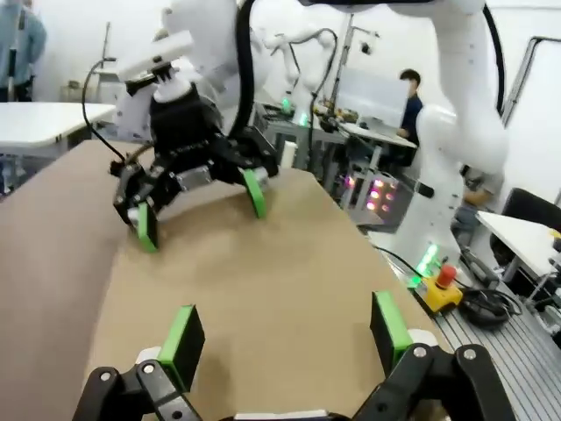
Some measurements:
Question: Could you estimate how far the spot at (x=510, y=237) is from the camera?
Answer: Depth: 842 mm.

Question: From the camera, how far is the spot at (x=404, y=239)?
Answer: Its depth is about 720 mm.

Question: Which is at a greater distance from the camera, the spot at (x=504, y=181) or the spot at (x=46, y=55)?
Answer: The spot at (x=46, y=55) is deeper.

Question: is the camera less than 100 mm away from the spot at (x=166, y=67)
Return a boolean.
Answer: False

